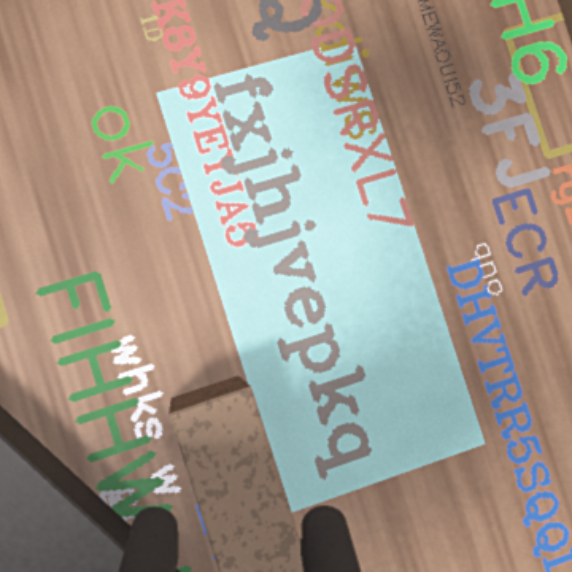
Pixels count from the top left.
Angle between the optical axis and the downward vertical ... 10 degrees
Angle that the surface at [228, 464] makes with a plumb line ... 90 degrees
